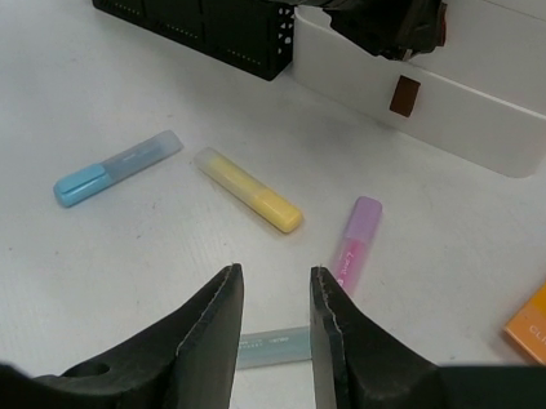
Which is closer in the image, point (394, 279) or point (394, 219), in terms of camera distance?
point (394, 279)

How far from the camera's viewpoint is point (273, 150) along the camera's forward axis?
486 millimetres

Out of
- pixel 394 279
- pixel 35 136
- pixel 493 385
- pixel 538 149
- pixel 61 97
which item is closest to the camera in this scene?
pixel 493 385

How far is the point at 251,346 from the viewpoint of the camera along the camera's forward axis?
35.5cm

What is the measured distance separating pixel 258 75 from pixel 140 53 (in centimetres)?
13.8

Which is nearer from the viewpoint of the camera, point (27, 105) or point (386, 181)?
point (386, 181)

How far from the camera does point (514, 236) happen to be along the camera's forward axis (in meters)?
0.428

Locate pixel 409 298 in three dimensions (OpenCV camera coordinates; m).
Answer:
(0.108, 0.074, 0.392)

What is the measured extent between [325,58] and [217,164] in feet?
0.481

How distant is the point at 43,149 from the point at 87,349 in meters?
0.212

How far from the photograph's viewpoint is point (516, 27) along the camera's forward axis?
14.73 inches

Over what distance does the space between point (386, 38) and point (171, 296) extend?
0.245 metres

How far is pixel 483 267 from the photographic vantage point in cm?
41.0

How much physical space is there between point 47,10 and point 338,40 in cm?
37.4

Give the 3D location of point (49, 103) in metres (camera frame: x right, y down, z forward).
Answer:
(-0.225, -0.101, 0.522)

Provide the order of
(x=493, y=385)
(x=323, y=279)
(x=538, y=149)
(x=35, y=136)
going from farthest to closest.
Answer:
(x=35, y=136)
(x=538, y=149)
(x=323, y=279)
(x=493, y=385)

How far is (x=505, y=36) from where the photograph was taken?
1.258 feet

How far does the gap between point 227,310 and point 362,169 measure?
372 mm

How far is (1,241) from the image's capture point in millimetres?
421

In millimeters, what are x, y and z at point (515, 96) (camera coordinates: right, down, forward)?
(200, -89, 409)

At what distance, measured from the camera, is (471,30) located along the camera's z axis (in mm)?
394

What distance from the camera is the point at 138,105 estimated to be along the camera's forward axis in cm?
52.3

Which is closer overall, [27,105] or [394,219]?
[394,219]
